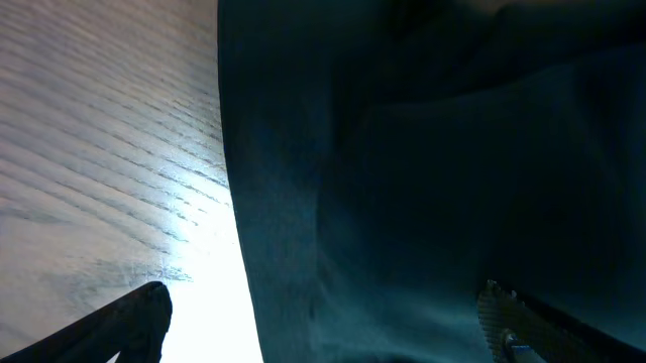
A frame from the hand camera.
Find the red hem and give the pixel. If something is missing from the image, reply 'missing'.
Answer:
missing
Find the dark fabric and give the pixel. If something is missing from the image, reply 'missing'.
Answer:
<424, 172>
How much is the distance from the point at <621, 83> to the point at <581, 30>?
Answer:
About 0.024 metres.
